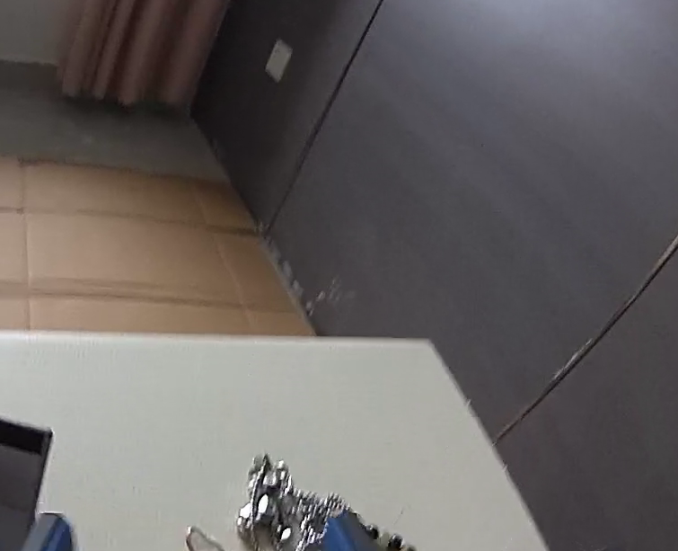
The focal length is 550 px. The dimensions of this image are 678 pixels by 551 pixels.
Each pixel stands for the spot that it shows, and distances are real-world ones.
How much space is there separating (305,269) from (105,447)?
36.88 inches

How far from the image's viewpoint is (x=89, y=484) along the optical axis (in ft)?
0.657

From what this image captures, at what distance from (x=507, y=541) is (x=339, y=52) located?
3.377ft

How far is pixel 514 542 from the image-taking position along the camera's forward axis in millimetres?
298

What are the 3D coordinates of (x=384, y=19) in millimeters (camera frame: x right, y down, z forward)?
(115, -500, 1005)

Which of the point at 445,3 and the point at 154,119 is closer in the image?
the point at 445,3

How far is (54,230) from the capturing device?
975 mm

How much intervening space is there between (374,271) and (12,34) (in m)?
1.228

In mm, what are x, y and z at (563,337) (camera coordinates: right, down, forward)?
(297, 67, 681)

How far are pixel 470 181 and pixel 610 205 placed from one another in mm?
241

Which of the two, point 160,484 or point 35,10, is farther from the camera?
point 35,10

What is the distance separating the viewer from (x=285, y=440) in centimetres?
27.5

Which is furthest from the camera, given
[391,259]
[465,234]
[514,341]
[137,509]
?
[391,259]

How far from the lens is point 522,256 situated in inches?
29.45

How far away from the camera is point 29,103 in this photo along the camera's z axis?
1339 millimetres

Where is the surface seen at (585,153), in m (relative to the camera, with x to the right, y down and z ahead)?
(0.333, -0.171, 0.676)

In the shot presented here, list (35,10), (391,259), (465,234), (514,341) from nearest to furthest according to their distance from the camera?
1. (514,341)
2. (465,234)
3. (391,259)
4. (35,10)

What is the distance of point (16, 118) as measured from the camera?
1255 millimetres

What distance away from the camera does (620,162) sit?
63.4 centimetres

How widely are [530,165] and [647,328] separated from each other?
0.904 ft

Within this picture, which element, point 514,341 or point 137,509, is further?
point 514,341

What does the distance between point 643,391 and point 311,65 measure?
0.938 meters

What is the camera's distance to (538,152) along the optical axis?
736 millimetres
